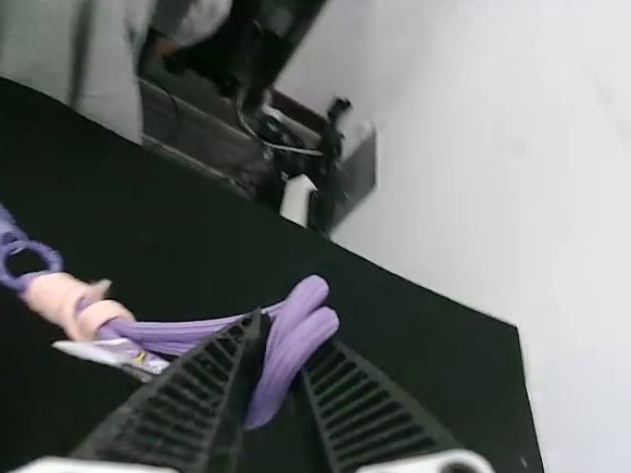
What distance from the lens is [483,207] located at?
1.06m

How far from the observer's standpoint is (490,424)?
713 millimetres

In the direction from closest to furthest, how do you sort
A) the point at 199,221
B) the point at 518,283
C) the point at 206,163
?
the point at 199,221, the point at 518,283, the point at 206,163

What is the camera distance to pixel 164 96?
1.81 meters

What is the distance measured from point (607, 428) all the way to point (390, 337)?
0.30 metres

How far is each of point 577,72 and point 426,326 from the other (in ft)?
1.96

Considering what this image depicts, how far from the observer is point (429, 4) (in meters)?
1.66

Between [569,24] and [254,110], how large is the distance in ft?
3.90

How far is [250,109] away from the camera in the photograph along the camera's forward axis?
6.344 ft

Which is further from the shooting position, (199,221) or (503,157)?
(503,157)

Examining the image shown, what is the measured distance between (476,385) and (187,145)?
133.5 centimetres

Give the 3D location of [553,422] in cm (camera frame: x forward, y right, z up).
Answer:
(72.5, 34.8, -27.2)

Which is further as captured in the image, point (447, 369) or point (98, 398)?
point (447, 369)

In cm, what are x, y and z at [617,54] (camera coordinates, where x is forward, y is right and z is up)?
(89.3, 54.3, 32.6)

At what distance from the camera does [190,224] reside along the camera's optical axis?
638 mm

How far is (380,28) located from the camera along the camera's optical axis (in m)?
1.79

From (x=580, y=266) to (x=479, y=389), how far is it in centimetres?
26.5

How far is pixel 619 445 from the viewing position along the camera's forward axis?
637mm

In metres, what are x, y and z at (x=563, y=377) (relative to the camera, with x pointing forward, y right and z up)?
(0.753, 0.375, -0.214)

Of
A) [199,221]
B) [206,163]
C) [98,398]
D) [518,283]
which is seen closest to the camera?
[98,398]

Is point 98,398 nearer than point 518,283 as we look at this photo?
Yes

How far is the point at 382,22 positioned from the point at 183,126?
80.8 cm

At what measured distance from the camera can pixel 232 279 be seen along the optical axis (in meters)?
0.63
